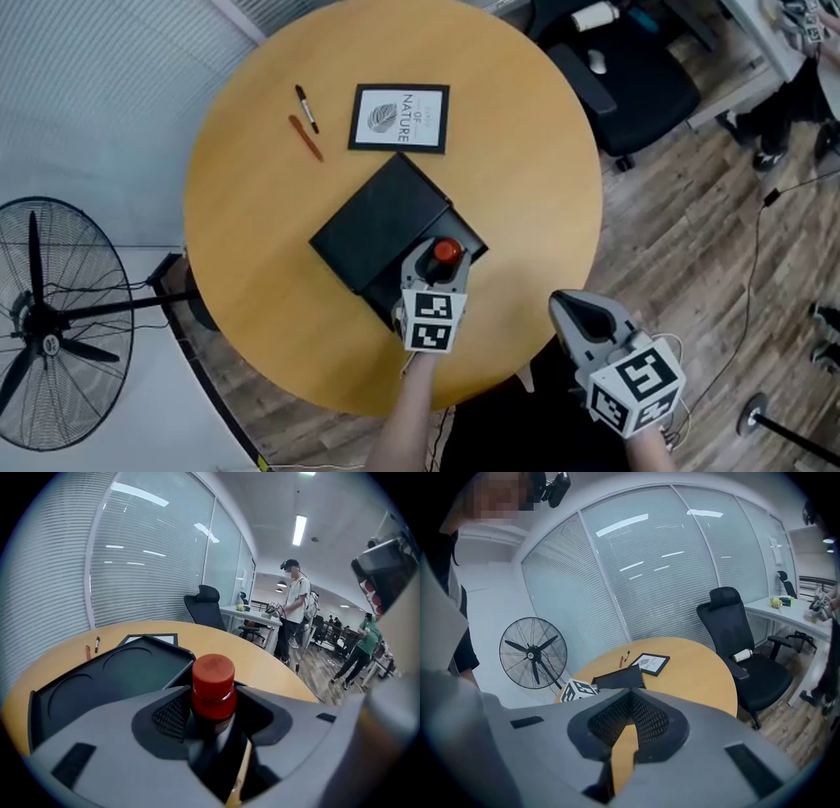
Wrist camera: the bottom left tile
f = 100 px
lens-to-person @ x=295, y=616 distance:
42.0 in
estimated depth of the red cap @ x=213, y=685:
2.3 in
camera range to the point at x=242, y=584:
95.7 in
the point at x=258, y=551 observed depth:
109.5 in
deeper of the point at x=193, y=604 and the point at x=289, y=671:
the point at x=193, y=604
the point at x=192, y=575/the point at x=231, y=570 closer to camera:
the point at x=192, y=575
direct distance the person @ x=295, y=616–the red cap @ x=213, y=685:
60.4 in
